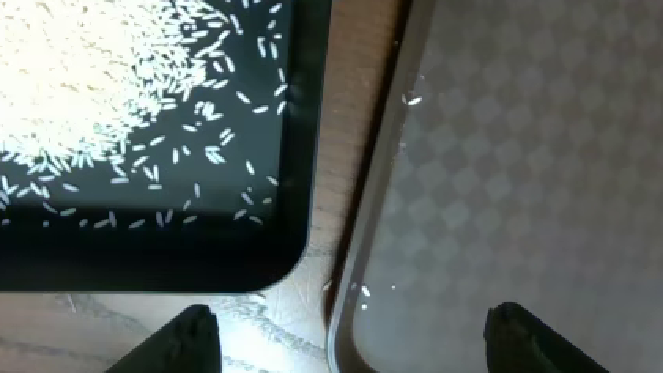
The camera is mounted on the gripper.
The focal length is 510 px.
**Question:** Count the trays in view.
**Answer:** There are two trays in view.

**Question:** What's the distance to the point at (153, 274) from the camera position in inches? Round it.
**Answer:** 8

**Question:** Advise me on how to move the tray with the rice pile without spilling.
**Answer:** Hold it by opposite edges, keep it level and move it slowly so the loose grains stay inside.

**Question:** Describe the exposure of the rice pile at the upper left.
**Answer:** Very bright and overexposed.

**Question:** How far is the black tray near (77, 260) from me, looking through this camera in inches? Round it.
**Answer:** 8

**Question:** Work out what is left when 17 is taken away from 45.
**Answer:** Taking 17 away from 45 leaves 28.

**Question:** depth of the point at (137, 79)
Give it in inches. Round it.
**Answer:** 8

